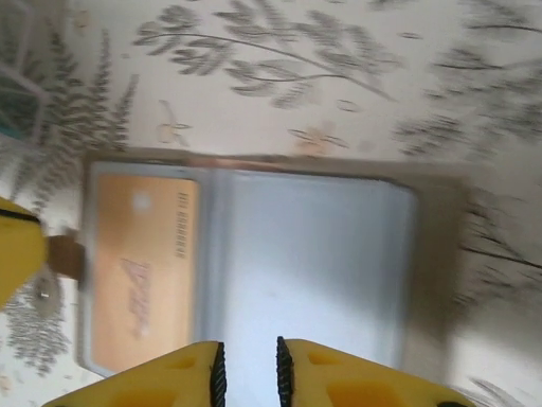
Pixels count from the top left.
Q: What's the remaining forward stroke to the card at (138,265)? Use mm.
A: approximately 77 millimetres
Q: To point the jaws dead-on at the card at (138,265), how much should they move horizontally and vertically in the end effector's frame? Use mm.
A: 46 millimetres to the left and 26 millimetres down
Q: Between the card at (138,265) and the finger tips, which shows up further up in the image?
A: the card at (138,265)
